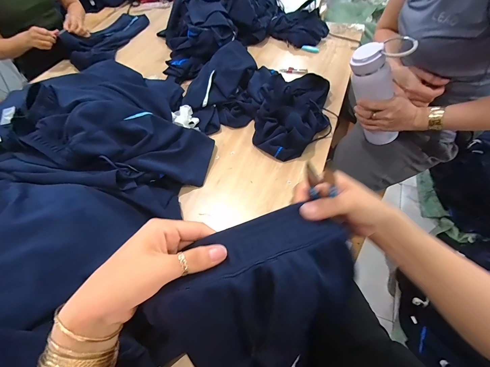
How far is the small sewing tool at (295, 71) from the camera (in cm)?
87.7
